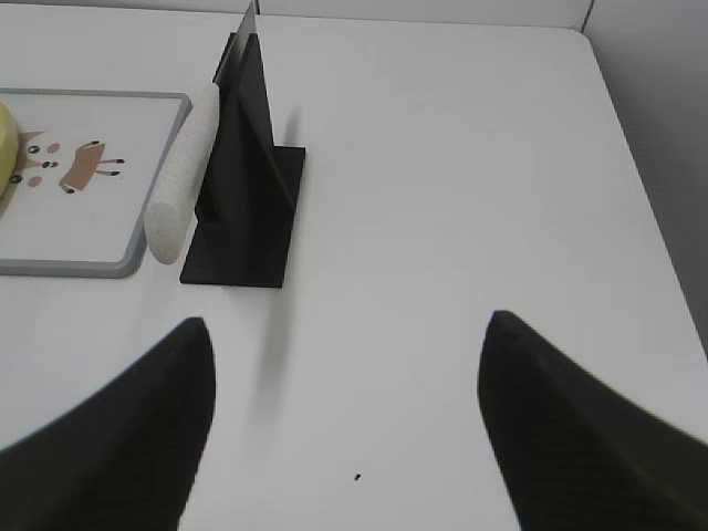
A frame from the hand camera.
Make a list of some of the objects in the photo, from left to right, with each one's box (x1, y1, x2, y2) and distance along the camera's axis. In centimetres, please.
yellow round object: [0, 102, 19, 195]; 48.2 cm
white tray: [0, 88, 190, 278]; 46.3 cm
white cylindrical roll: [144, 84, 219, 264]; 27.7 cm
black metal bookend: [180, 33, 305, 288]; 41.0 cm

